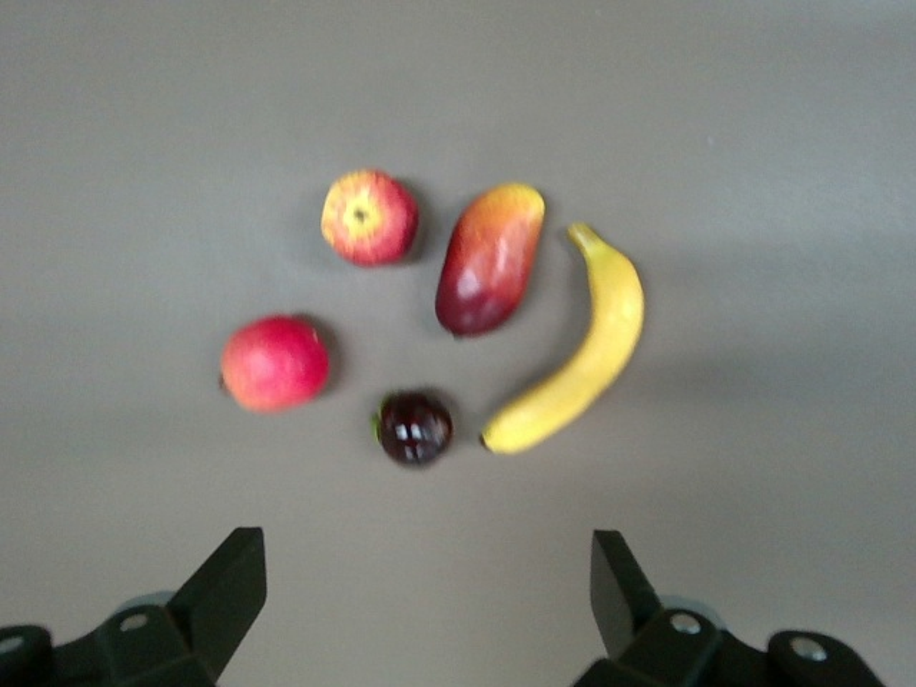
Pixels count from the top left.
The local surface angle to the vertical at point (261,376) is 76°.
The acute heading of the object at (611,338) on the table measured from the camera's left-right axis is 68°.
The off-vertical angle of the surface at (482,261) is 86°.
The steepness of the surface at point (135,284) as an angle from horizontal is 0°.
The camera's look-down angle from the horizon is 81°.
